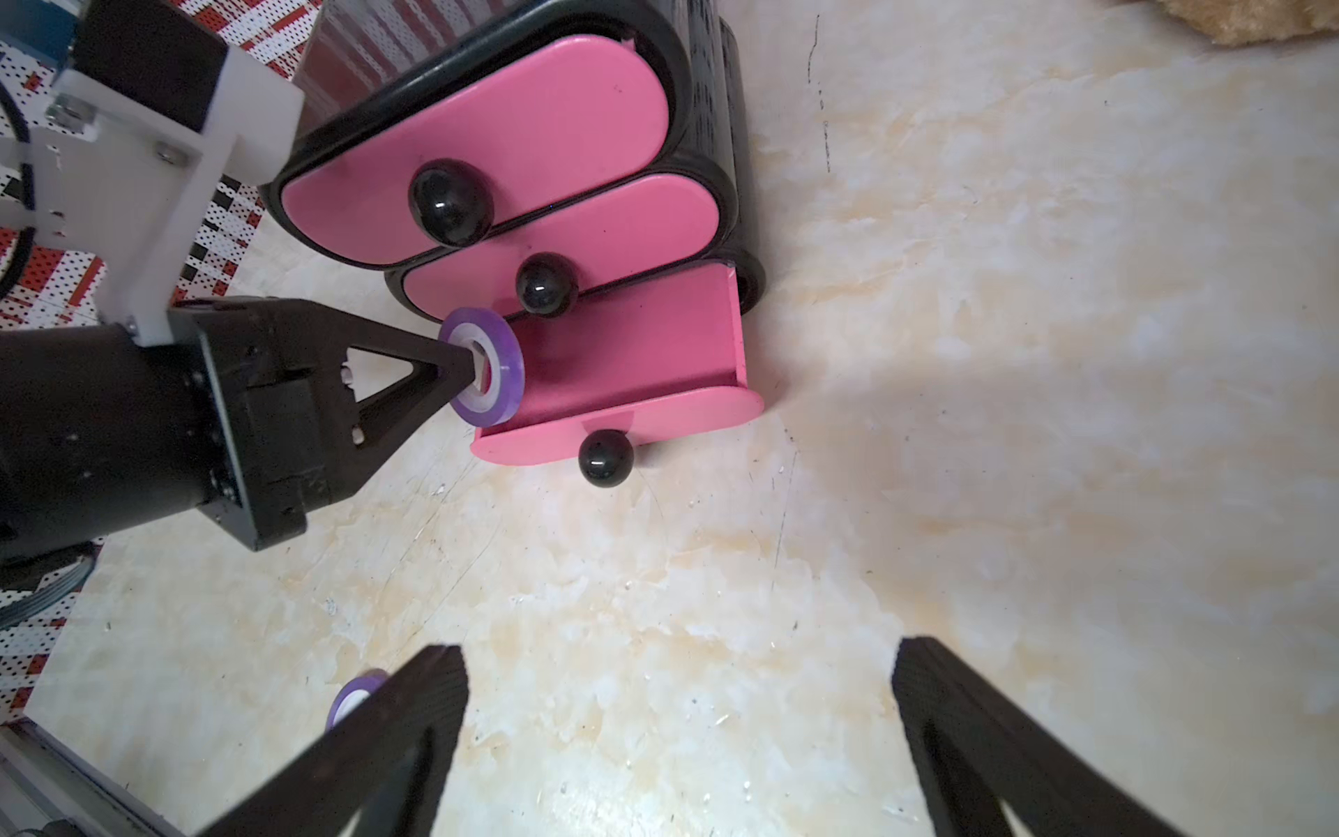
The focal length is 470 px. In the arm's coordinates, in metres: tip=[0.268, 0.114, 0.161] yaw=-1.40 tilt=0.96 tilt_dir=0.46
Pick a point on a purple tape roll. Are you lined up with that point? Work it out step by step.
Purple tape roll: pixel (476, 329)
Spot straight below the gripper: (800, 663)
Gap right in the picture ≈ -0.120 m
Gap up in the picture ≈ 0.135 m
Picture right, in the arm's axes = (cos(yaw), sin(yaw)) = (cos(-1.40), sin(-1.40)) = (0.170, -0.985)
Picture up, in the arm's axes = (-sin(yaw), cos(yaw)) = (0.985, 0.170)
Move = gap right × picture right + gap up × picture up = -0.120 × (0.170, -0.985) + 0.135 × (0.985, 0.170) = (0.113, 0.141) m
Target = tip + move = (0.268, 0.114) + (0.113, 0.141) = (0.381, 0.255) m
Distance to move = √(0.113² + 0.141²) = 0.181 m
Lined up (within 0.02 m)? 0.181 ≥ 0.02, so no
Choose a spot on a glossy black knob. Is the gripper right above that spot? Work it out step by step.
Glossy black knob: pixel (448, 190)
Spot straight below the gripper: (800, 663)
Gap right in the picture ≈ -0.087 m
Gap up in the picture ≈ 0.152 m
Picture right, in the arm's axes = (cos(yaw), sin(yaw)) = (cos(-1.40), sin(-1.40)) = (0.170, -0.985)
Picture up, in the arm's axes = (-sin(yaw), cos(yaw)) = (0.985, 0.170)
Move = gap right × picture right + gap up × picture up = -0.087 × (0.170, -0.985) + 0.152 × (0.985, 0.170) = (0.135, 0.112) m
Target = tip + move = (0.268, 0.114) + (0.135, 0.112) = (0.403, 0.226) m
Distance to move = √(0.135² + 0.112²) = 0.175 m
Lined up (within 0.02 m)? 0.175 ≥ 0.02, so no
